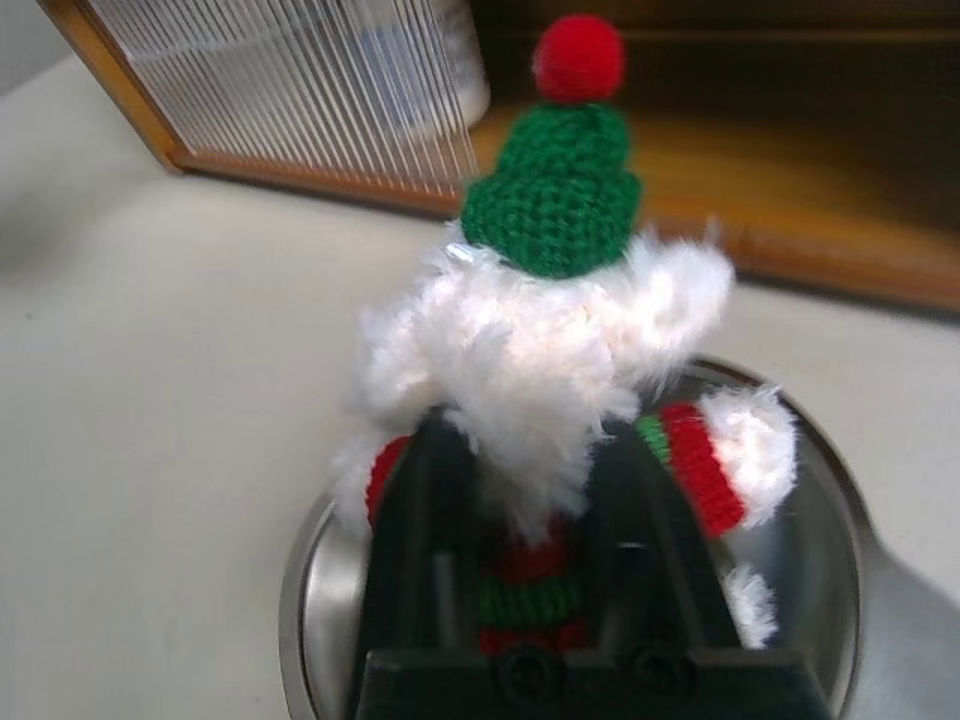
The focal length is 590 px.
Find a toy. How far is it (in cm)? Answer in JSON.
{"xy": [551, 315], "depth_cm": 9.8}
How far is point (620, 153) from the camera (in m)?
0.10
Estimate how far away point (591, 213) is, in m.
0.10
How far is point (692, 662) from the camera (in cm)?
6.0
